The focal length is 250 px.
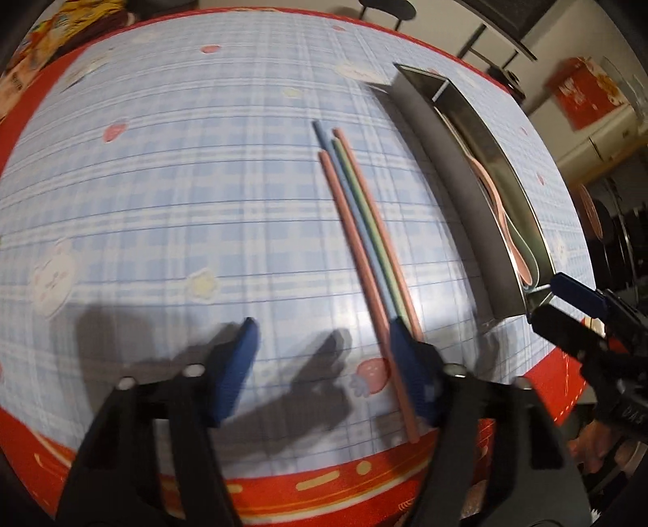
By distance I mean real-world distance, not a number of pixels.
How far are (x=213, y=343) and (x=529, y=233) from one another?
0.303 meters

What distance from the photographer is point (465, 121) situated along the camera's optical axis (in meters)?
0.235

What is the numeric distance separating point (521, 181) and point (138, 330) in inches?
18.62

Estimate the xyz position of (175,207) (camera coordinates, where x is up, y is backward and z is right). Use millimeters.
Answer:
(35, -143, -99)

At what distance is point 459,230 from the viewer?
20.1 centimetres

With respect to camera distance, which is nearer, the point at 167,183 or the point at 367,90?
the point at 167,183

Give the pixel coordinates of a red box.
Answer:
(583, 89)

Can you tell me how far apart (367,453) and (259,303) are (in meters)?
0.124

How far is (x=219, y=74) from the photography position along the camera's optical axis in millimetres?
188

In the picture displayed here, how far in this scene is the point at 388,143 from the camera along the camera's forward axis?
209mm

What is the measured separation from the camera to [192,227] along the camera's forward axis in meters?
0.143

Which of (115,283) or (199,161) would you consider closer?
(115,283)

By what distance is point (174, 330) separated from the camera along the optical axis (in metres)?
0.123

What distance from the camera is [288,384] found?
13.2 cm

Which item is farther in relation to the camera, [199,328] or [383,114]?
[383,114]

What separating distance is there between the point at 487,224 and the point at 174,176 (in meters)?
0.245

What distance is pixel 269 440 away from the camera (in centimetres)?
11.8

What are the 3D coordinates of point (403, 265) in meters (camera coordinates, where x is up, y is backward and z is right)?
(-0.004, -0.174, 0.057)
